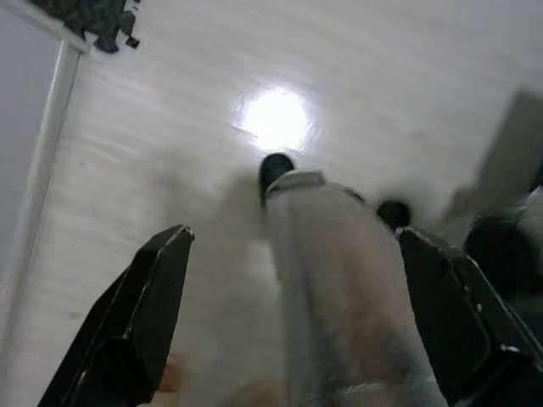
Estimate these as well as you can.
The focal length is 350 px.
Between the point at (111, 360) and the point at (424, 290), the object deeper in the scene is the point at (424, 290).
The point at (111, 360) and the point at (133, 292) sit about 0.014 m from each other.
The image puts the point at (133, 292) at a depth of 0.075 m.
